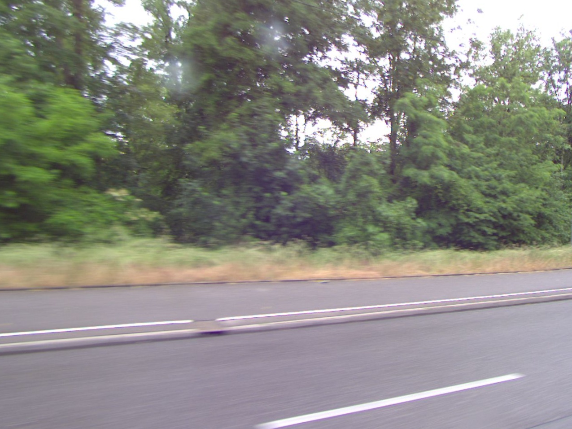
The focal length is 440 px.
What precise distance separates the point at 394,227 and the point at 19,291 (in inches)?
469

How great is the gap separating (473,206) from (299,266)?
9463 millimetres

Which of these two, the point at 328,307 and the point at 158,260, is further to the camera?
the point at 158,260

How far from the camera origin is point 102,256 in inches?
408

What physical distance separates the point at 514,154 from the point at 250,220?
12.6 meters

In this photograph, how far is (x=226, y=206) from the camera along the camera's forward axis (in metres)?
14.4

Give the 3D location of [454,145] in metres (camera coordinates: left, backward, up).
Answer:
(-7.10, -18.41, 2.81)

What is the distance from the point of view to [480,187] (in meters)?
18.5

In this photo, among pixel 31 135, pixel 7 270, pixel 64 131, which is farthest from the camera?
pixel 64 131

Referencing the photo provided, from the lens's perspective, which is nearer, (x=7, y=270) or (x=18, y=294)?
(x=18, y=294)

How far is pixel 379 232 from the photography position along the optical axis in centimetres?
1424

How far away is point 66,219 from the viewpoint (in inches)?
492

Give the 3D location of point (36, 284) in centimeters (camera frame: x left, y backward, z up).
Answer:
(464, -842, -125)

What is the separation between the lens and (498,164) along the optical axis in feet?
67.2

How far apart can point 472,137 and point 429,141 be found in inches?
189

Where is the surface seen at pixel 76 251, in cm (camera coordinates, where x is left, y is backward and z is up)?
(487, -1053, -85)

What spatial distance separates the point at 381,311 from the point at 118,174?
13.5 metres

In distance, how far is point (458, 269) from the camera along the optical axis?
1296cm

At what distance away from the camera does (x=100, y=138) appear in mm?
12964

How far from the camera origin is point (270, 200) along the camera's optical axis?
14.7 m

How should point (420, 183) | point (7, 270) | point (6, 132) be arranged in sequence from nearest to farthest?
point (7, 270)
point (6, 132)
point (420, 183)

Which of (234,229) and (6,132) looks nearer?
(6,132)

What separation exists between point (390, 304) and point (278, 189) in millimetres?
6822
